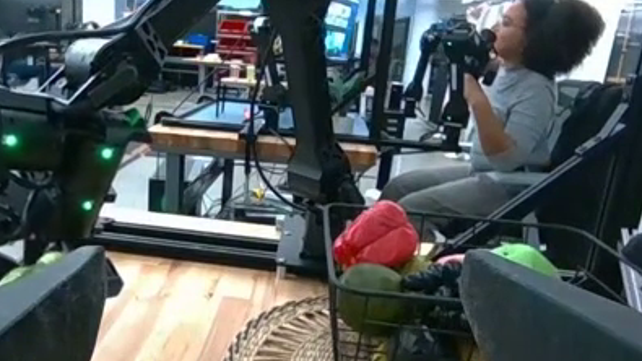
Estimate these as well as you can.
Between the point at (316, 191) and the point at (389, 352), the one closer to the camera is the point at (389, 352).
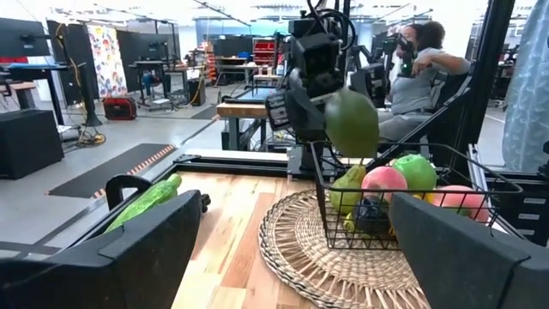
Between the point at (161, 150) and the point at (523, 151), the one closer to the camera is the point at (523, 151).
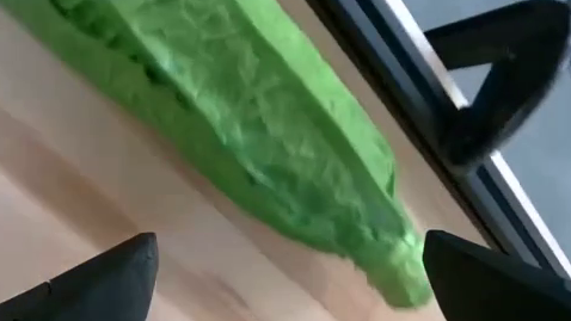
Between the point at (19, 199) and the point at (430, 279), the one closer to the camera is the point at (430, 279).
